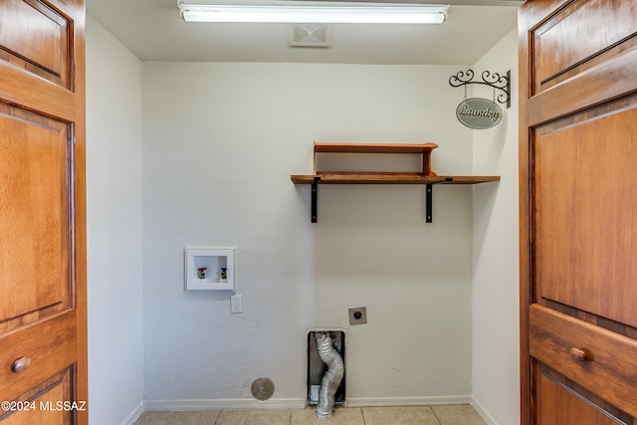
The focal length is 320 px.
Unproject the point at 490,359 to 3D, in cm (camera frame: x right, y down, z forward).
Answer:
(112, 96, 211)

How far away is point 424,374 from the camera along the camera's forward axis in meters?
2.33

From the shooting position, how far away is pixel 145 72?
2.27 m

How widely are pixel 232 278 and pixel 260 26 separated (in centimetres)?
160

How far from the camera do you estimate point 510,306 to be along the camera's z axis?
74.9 inches

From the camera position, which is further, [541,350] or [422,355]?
[422,355]

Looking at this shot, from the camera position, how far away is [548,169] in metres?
1.08

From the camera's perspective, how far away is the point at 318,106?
231 centimetres

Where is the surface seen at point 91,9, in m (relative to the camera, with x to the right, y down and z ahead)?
(-1.18, -1.06, 1.69)

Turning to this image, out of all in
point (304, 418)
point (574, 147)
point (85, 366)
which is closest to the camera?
point (574, 147)

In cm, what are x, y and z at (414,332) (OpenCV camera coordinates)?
(69, 87, 233)

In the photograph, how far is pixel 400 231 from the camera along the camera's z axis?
7.65 ft

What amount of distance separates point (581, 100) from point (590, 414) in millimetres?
914

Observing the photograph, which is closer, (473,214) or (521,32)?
(521,32)

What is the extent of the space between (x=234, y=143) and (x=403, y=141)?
121 cm

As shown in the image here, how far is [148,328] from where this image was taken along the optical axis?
7.53 feet

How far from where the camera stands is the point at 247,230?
7.56 ft

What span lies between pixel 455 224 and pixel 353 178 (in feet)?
2.94

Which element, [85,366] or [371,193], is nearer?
[85,366]

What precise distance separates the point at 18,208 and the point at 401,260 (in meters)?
2.06

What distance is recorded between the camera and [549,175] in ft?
3.53

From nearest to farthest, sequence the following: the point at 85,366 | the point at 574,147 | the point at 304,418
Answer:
the point at 574,147
the point at 85,366
the point at 304,418

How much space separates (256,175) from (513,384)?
2.06 m
